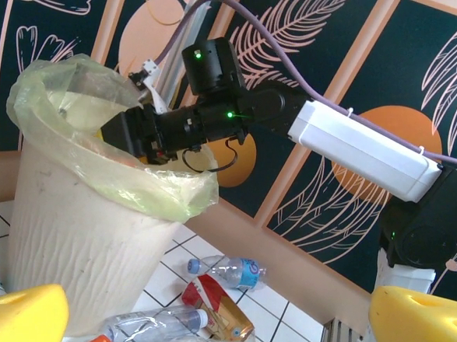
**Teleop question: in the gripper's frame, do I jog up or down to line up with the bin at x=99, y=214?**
down

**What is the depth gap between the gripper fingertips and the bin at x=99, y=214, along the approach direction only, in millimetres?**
approximately 231 mm

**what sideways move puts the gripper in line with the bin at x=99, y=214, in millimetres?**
left: 134 mm

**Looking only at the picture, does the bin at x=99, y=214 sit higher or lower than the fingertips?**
higher

